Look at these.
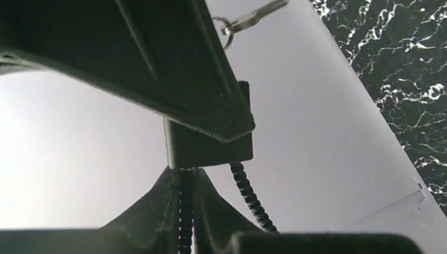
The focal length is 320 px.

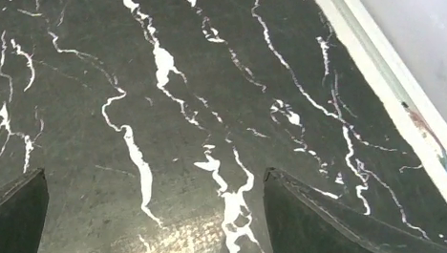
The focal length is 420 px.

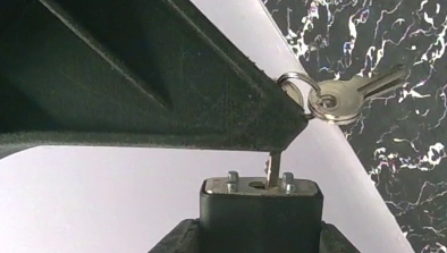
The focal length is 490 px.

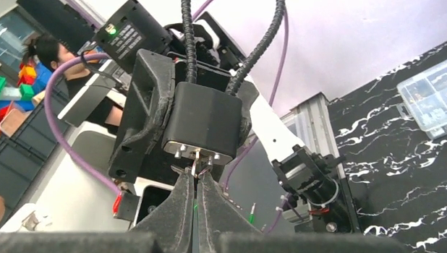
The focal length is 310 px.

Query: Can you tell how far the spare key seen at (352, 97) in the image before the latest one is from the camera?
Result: 14.4 cm
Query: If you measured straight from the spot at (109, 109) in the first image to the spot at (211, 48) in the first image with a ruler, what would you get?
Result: 73.6 cm
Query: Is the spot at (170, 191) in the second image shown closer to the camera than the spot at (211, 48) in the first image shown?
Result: no
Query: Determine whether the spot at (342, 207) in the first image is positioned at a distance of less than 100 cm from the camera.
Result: yes
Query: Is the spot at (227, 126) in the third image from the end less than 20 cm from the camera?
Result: no
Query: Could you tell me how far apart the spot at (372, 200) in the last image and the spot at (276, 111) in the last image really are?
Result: 40.0 cm
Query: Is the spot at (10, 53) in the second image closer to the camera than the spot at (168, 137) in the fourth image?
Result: no
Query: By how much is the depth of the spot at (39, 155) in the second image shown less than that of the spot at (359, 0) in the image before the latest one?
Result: 46.7 cm
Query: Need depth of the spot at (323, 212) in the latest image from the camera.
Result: 60.8 cm
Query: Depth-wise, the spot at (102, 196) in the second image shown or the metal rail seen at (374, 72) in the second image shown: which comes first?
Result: the spot at (102, 196) in the second image shown
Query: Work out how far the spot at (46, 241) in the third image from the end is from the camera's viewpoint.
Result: 20.7 cm
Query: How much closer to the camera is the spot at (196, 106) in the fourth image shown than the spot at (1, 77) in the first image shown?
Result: 64.4 cm
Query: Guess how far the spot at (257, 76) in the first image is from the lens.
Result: 82.4 cm
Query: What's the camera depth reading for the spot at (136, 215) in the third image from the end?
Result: 21.9 cm
